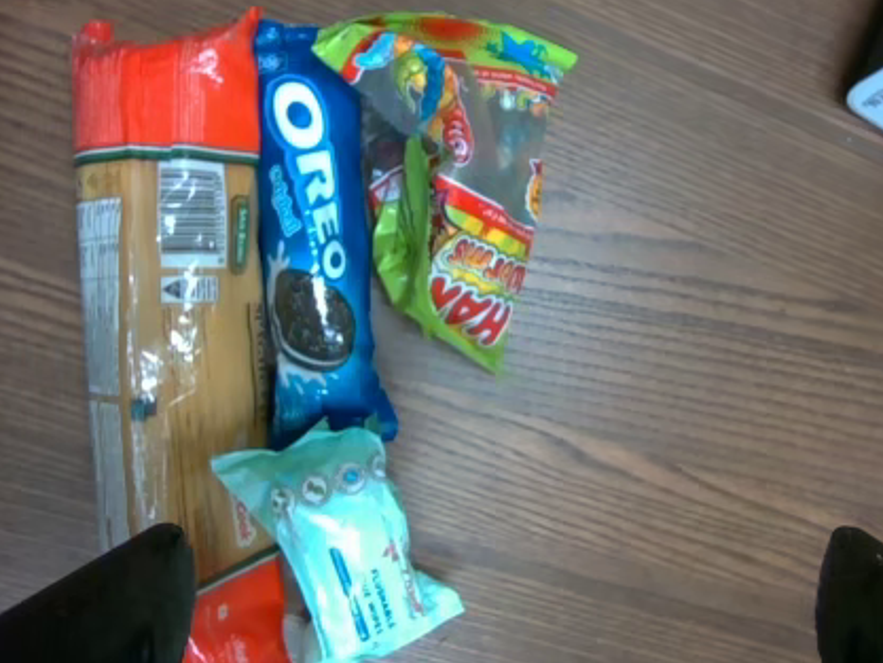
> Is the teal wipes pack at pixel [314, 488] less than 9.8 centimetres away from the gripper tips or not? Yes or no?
no
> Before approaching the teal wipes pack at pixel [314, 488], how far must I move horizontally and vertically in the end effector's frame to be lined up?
left: 7.8 centimetres, down: 12.2 centimetres
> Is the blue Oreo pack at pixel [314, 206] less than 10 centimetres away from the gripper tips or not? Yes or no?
no
